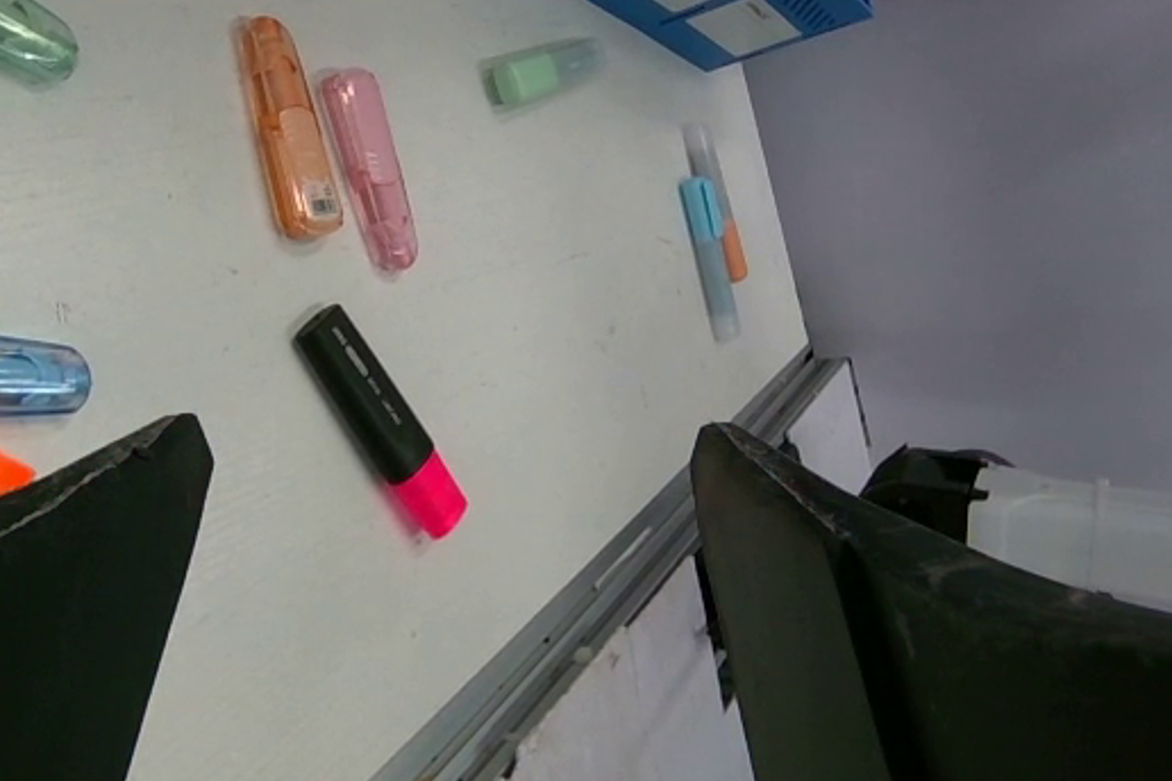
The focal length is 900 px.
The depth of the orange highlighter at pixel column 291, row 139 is 0.335 m.
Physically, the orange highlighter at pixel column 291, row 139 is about 0.086 m in length.
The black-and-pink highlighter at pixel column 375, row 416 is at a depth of 0.350 m.
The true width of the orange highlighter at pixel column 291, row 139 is 0.023 m.
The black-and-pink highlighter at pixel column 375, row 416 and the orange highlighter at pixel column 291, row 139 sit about 0.111 m from each other.
